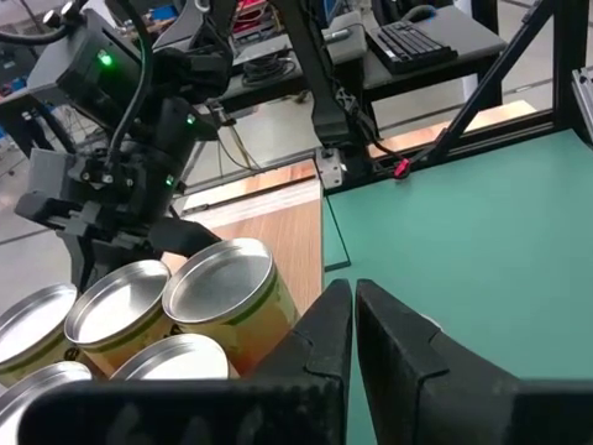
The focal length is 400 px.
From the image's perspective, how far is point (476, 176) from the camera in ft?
2.09

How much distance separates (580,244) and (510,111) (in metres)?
0.41

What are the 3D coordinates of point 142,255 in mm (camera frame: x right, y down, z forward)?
(-121, 26, 322)

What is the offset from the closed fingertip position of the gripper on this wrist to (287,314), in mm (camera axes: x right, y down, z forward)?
(-21, 32, 118)

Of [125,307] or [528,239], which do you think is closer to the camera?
[125,307]

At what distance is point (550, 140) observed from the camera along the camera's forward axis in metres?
0.65

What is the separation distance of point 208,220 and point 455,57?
2.564 feet

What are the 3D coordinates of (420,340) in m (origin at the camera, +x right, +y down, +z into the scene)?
(0.022, 0.021, 0.069)

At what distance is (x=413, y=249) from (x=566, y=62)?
1.255 feet

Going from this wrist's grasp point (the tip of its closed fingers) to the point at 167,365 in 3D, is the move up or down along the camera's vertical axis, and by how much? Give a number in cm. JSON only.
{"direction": "down", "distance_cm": 4.6}

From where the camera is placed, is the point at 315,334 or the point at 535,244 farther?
the point at 535,244

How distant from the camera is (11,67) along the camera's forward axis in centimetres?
354.6

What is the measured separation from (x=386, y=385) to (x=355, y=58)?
3.454 ft

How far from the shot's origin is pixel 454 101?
2862 millimetres

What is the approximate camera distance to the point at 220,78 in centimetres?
36.7

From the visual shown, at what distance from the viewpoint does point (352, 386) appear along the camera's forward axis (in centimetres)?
41.4

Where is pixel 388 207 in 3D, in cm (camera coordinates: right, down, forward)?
(15.2, -2.5, 65.3)

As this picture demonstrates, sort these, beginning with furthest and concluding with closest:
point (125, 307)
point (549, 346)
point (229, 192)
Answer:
point (229, 192) → point (549, 346) → point (125, 307)

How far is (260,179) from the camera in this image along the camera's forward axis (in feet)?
2.95

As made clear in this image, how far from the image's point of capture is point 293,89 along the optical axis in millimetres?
1025

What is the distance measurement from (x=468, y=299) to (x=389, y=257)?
13.1 centimetres

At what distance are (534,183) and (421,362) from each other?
2.028 ft

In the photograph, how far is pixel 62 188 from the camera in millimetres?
283

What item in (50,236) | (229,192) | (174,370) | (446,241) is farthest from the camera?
(50,236)

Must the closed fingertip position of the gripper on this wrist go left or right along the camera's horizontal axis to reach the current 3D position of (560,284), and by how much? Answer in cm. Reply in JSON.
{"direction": "right", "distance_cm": 27.8}

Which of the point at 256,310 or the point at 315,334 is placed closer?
the point at 315,334

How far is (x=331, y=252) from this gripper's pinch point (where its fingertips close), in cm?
50.0
